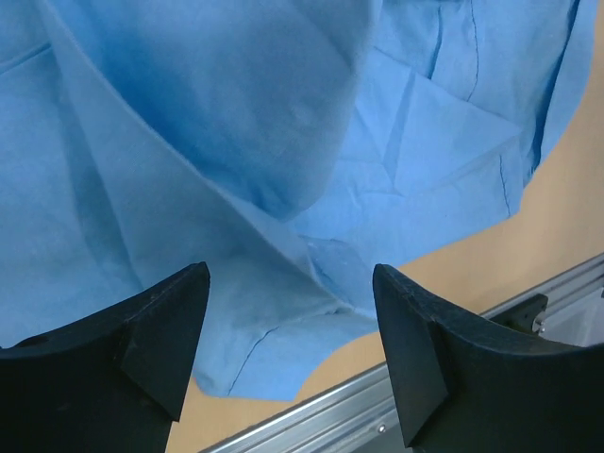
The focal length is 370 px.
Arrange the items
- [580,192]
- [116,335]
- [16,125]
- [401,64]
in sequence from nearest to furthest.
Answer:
[116,335], [16,125], [401,64], [580,192]

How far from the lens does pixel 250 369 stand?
221mm

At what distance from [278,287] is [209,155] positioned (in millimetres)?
74

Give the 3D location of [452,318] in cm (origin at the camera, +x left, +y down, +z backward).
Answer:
(-3.6, 2.1, -8.8)

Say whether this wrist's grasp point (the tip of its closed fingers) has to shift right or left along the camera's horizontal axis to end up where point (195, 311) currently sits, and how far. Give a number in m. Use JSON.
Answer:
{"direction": "left", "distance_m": 0.034}

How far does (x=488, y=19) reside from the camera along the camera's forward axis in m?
0.25

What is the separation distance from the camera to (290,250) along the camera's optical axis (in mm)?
172

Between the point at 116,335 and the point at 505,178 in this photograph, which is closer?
the point at 116,335

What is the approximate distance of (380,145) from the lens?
9.46 inches

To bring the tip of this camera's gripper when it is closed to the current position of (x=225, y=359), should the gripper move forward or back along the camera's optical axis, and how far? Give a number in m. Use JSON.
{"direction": "forward", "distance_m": 0.057}

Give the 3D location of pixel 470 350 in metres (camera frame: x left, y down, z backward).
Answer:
(-0.030, 0.022, -0.066)

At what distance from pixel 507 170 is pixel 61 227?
0.33m

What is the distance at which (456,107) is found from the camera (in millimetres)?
263

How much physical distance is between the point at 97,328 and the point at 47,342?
0.034 feet

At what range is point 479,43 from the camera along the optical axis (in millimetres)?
252

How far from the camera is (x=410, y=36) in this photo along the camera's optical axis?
22.2 cm

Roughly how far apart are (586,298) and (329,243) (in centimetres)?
54.8

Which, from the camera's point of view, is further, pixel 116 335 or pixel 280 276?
pixel 280 276

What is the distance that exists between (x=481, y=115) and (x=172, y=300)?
26.7 cm

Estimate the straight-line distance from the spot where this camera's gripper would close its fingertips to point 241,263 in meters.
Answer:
0.04

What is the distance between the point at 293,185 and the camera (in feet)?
0.50

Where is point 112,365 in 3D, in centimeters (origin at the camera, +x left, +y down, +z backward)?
(4.1, 2.8, -7.8)

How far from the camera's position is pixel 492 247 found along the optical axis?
1.240ft

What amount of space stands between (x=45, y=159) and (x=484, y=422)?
175 millimetres

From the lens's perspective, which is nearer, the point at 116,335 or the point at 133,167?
the point at 116,335

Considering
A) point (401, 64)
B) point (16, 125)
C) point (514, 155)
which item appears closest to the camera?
point (16, 125)

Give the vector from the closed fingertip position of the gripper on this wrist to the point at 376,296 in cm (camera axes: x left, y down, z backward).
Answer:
(-3.5, 1.1, -0.3)
